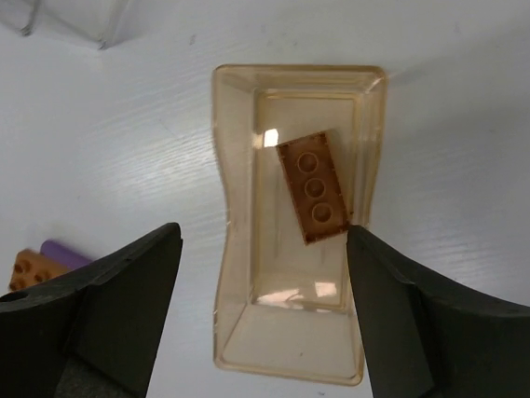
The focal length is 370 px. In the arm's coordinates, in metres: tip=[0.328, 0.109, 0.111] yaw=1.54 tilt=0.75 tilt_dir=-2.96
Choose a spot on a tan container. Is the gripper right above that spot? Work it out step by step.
Tan container: at (287, 338)
Spot straight below the gripper: (293, 198)
Error right in the picture ≈ 0.000 m
Error up in the picture ≈ -0.081 m
Picture right, in the arm's axes = (cos(yaw), sin(yaw)) = (cos(1.54), sin(1.54)) = (0.031, 1.000)
Picture up, in the arm's axes = (-sin(yaw), cos(yaw)) = (-1.000, 0.031)
Move = error right × picture right + error up × picture up = 0.000 × (0.031, 1.000) + (-0.081) × (-1.000, 0.031) = (0.081, -0.003) m
New position = tip + move = (0.328, 0.109) + (0.081, -0.003) = (0.409, 0.106) m
Length of the move = √(0.081² + (-0.003)²) = 0.081 m
Lined up (within 0.02 m)? 0.081 ≥ 0.02, so no
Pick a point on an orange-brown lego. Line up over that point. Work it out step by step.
Orange-brown lego: at (315, 187)
Spot straight below the gripper: (293, 198)
Error right in the picture ≈ 0.013 m
Error up in the picture ≈ 0.007 m
Picture right, in the arm's axes = (cos(yaw), sin(yaw)) = (cos(1.54), sin(1.54)) = (0.031, 1.000)
Picture up, in the arm's axes = (-sin(yaw), cos(yaw)) = (-1.000, 0.031)
Move = error right × picture right + error up × picture up = 0.013 × (0.031, 1.000) + 0.007 × (-1.000, 0.031) = (-0.007, 0.013) m
New position = tip + move = (0.328, 0.109) + (-0.007, 0.013) = (0.321, 0.122) m
Length of the move = √((-0.007)² + 0.013²) = 0.015 m
Already lined up (within 0.02 m)? 0.015 < 0.02, so yes
